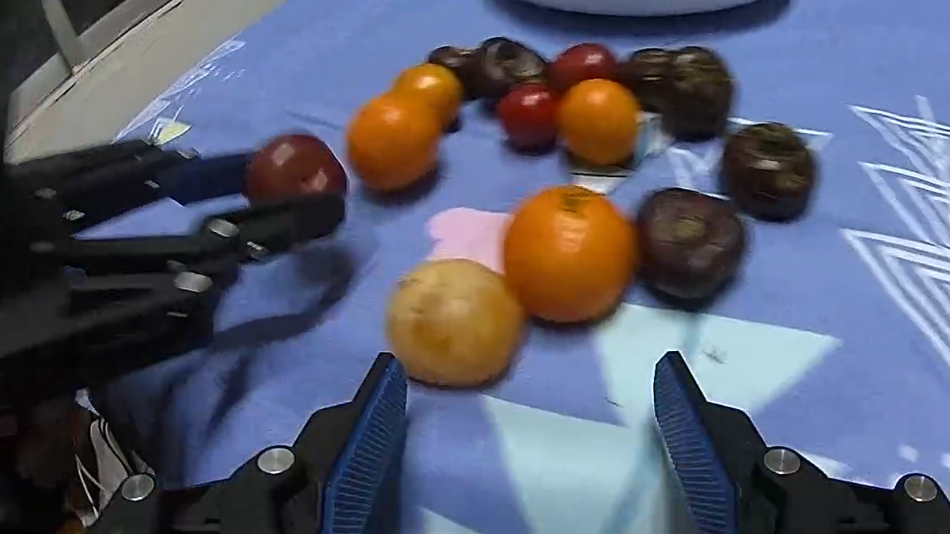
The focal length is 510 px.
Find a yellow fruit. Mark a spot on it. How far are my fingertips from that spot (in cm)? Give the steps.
Where the fingertips would meet: at (536, 373), depth ≈ 12.9 cm
Yellow fruit: at (457, 321), depth ≈ 14.0 cm
Forward = object depth - fingertip depth = 14.0 - 12.9 = 1.1 cm
Right of the fingertips ≈ -2.2 cm
Down from the fingertips ≈ -1.2 cm
Total distance = √(forward² + right² + down²) = √(1.1² + (-2.2)² + (-1.2)²) = 2.7 cm
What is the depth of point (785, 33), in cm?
29.3
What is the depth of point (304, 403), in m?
0.155
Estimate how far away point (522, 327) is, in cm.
15.6
